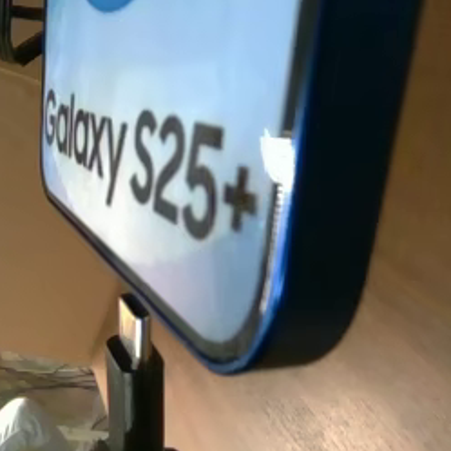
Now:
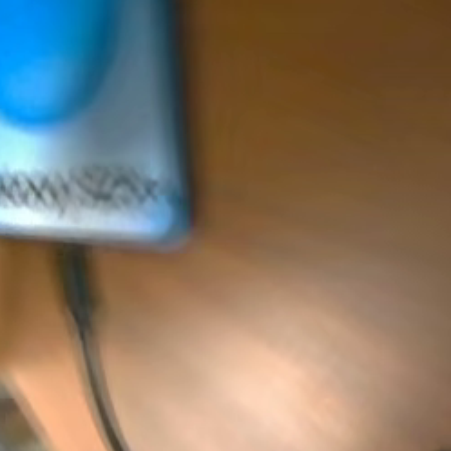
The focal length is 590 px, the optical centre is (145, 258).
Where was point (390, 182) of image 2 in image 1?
out of view
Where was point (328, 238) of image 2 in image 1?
out of view
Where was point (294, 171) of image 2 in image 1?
out of view
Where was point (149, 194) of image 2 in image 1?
moved
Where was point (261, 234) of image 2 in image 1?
out of view
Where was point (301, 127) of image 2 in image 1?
out of view
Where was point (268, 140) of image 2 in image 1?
out of view
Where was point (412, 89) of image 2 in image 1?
out of view
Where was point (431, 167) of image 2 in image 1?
out of view
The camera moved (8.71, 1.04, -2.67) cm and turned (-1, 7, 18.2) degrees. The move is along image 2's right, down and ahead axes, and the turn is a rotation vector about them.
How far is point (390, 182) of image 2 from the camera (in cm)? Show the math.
Same point in image 1: out of view, so can't triangulate
Estimated depth ≈ 30.2 cm
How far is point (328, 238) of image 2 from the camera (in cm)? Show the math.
Same point in image 1: out of view, so can't triangulate
Estimated depth ≈ 34.0 cm
